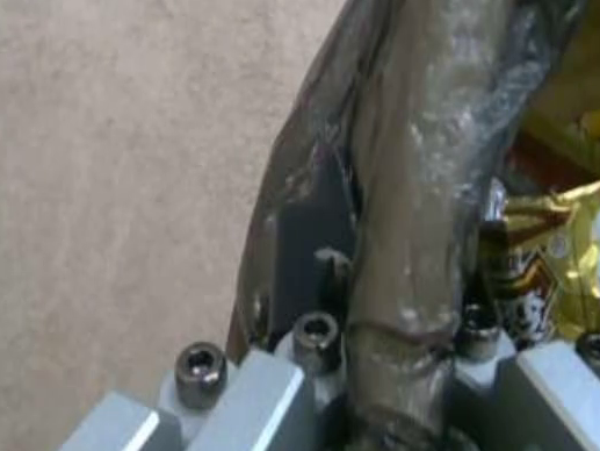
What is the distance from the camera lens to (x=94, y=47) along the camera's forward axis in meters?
0.63

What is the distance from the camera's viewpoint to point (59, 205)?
527 mm

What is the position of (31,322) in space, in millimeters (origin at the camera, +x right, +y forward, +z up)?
(-226, 472, -61)

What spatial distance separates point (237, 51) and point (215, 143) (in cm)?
11.4

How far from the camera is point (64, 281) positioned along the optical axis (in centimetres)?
49.2

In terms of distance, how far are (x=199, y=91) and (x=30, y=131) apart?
0.17 m

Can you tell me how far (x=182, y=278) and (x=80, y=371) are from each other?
10.3cm

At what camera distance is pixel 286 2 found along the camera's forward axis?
711 mm

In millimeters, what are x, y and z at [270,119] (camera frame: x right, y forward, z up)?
(-32, 608, 86)

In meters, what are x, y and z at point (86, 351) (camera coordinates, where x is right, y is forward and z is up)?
(-0.177, 0.466, -0.078)

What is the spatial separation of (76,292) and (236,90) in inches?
9.55

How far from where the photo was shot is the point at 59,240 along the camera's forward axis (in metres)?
0.51

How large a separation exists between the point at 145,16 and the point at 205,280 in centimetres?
29.1

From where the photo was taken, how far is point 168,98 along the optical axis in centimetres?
61.0

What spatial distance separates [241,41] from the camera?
667 mm

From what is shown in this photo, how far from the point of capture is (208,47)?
0.66 metres

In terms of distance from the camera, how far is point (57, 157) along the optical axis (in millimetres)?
553
